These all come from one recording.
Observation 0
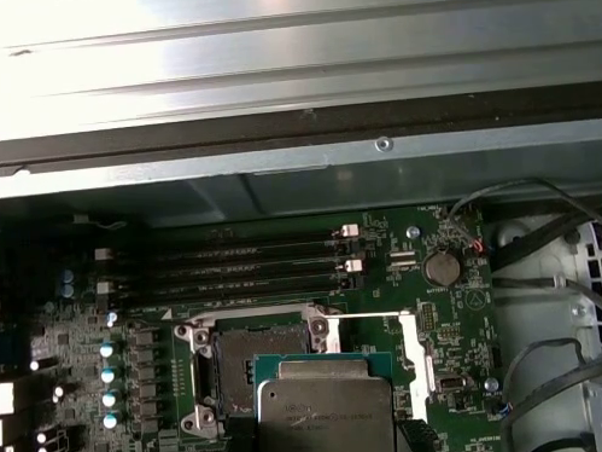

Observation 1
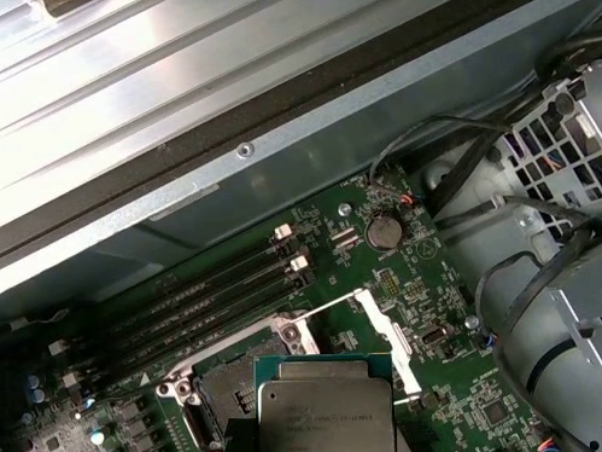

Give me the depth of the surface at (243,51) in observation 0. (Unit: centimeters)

32.9

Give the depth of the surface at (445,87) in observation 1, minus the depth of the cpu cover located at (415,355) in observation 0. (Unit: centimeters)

-4.3

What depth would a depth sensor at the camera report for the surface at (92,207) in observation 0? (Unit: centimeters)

23.7

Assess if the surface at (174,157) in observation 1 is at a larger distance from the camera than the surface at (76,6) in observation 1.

No.

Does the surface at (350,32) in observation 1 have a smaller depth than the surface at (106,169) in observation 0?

No.

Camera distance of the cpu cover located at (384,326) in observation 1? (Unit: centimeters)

28.5

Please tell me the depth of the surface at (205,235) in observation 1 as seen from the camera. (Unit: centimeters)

26.2

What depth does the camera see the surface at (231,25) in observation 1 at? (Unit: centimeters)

32.2

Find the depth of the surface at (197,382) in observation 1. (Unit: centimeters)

27.8

